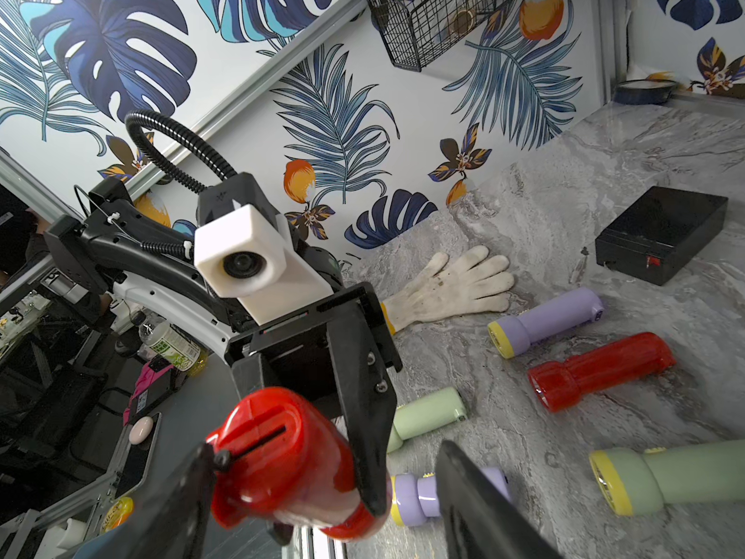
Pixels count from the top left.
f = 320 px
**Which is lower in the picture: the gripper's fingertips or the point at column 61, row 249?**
The gripper's fingertips.

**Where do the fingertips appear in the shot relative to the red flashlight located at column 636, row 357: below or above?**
Below.

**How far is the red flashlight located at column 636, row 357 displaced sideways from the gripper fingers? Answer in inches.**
Right by 12.1 inches.

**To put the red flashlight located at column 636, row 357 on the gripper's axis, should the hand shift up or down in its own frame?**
Down.

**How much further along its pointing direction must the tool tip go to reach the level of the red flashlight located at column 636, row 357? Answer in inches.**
7.6 inches.

